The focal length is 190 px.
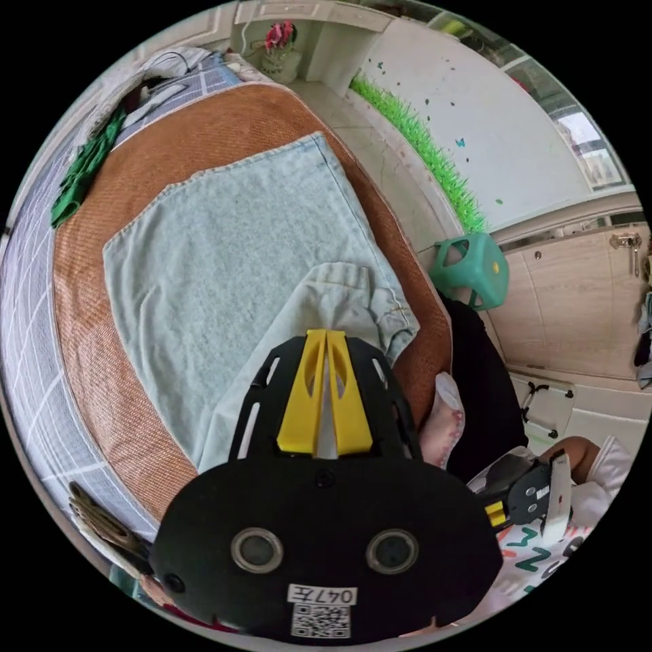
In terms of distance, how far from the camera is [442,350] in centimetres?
33.7

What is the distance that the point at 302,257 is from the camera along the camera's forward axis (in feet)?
0.841

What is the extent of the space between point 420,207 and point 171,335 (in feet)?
5.200

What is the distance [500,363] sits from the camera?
1.183 ft

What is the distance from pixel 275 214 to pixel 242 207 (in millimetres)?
55

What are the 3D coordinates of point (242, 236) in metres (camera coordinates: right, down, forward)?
(-0.124, -0.140, 0.242)

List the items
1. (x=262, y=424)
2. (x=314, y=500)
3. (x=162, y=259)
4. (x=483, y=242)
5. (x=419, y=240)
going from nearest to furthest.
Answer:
(x=314, y=500) → (x=262, y=424) → (x=162, y=259) → (x=483, y=242) → (x=419, y=240)

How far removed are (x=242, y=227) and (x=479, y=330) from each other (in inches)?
22.26

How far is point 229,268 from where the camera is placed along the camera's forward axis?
0.242 m

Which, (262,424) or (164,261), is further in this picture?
(164,261)

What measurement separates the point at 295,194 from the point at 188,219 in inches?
6.74

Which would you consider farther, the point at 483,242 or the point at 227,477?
the point at 483,242

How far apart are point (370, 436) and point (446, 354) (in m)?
0.353

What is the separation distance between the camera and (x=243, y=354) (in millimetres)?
250

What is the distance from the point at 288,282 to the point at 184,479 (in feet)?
1.399

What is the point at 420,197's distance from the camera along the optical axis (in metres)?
1.141

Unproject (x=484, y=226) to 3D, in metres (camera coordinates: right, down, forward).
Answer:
(1.055, -0.716, 0.917)

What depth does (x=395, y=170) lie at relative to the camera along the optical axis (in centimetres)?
108.8

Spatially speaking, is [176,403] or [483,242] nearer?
[176,403]

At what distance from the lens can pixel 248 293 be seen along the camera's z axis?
248 mm

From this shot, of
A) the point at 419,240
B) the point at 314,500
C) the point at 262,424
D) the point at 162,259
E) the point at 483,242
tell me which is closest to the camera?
the point at 314,500

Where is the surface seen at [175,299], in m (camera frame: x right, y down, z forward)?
(-0.222, -0.048, 0.223)

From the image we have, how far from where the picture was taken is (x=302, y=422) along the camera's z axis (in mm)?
69
